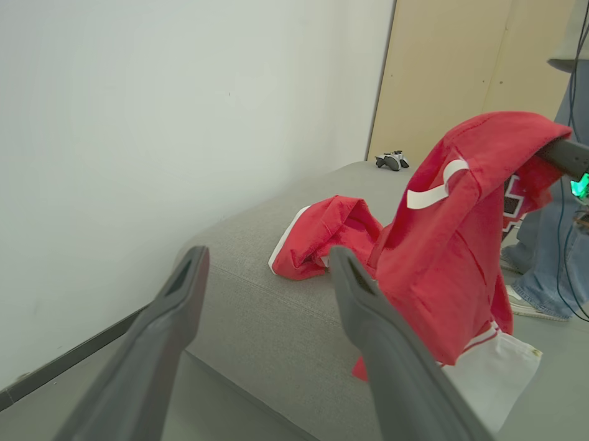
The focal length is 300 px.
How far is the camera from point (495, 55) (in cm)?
182.4

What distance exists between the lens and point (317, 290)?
48.5cm

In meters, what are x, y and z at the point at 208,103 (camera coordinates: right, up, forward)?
(-0.248, 0.336, 0.862)

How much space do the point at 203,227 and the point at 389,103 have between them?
172.0cm

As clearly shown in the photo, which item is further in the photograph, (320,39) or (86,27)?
(320,39)

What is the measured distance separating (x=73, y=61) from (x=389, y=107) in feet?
6.53

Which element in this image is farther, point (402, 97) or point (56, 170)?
point (402, 97)

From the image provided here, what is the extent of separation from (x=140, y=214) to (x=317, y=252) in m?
0.54

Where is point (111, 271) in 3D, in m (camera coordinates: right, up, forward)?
(-0.469, -0.132, 0.732)

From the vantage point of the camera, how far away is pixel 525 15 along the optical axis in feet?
5.57

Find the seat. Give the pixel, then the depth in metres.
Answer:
(263,320), 0.489 metres

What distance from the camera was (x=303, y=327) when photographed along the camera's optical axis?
46.2cm

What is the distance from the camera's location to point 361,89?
1.86 metres

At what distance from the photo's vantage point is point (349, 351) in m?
0.43

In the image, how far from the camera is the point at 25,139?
51.4 cm

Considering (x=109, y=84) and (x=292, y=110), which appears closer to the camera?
(x=109, y=84)

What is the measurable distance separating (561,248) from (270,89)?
1.09 m

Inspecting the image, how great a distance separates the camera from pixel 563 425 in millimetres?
661
